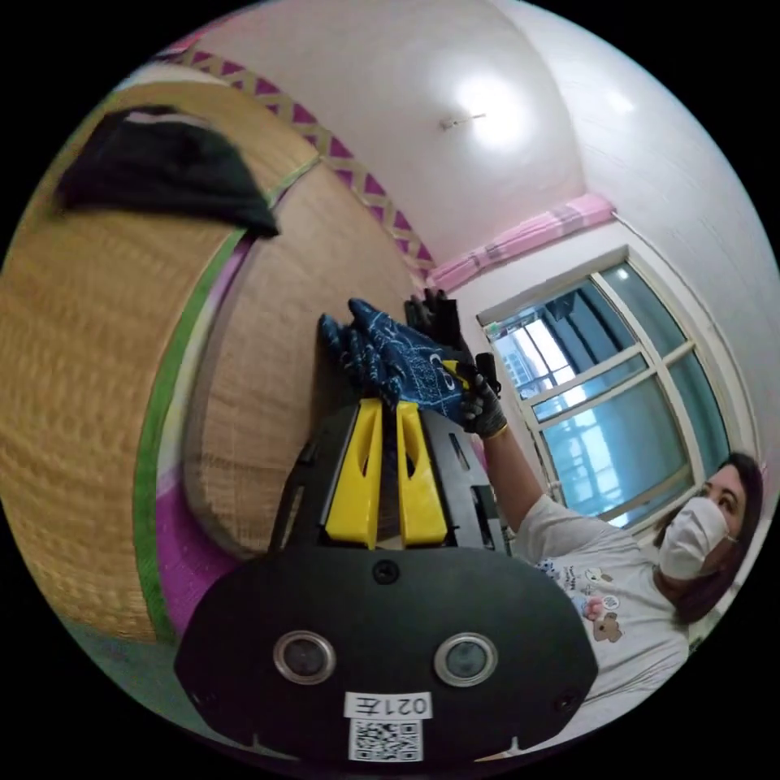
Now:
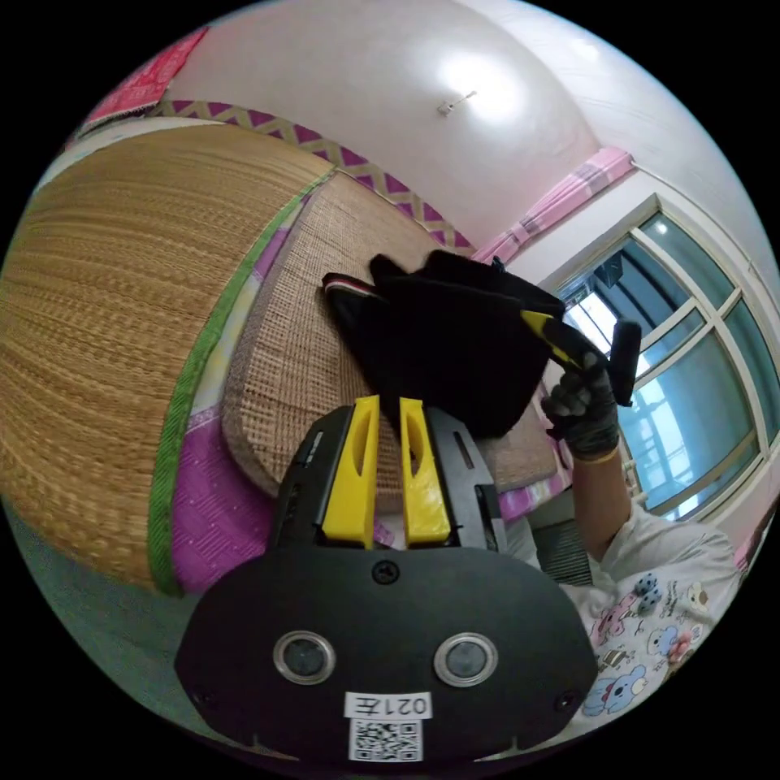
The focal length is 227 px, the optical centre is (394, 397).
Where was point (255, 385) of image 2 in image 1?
[213, 447]
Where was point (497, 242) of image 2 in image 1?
[458, 262]
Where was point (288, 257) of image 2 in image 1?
[249, 275]
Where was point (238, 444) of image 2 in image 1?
[203, 514]
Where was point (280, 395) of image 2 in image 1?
[238, 455]
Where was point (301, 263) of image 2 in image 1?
[262, 282]
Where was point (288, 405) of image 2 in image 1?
[246, 466]
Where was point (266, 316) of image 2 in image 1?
[221, 356]
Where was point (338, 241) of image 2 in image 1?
[304, 253]
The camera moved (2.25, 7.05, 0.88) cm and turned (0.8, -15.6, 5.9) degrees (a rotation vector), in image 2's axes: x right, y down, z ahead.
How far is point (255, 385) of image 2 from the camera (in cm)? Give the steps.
Match in image 1: (213, 447)
Lens distortion: too large to triangulate
Depth by eye ≈ 18.6 cm
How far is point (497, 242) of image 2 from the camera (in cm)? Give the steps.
Match in image 1: (458, 262)
Lens distortion: too large to triangulate
Depth by eye ≈ 154.5 cm
